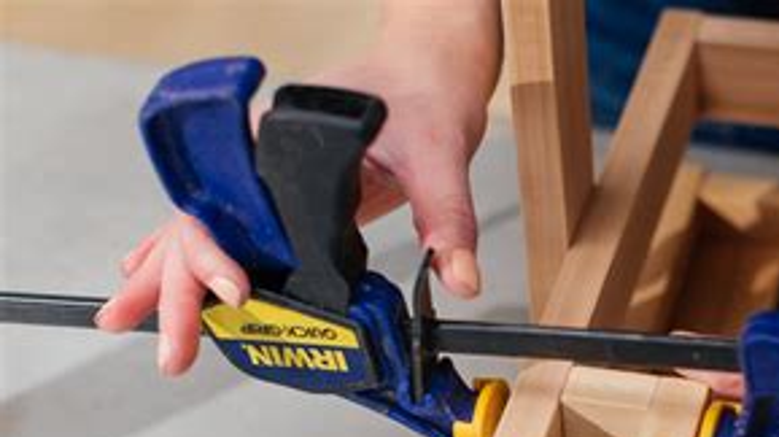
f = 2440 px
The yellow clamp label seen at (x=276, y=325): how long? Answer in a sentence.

I'd guess 2.3 inches.

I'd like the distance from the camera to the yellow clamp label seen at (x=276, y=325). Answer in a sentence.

That's 36.0 inches.

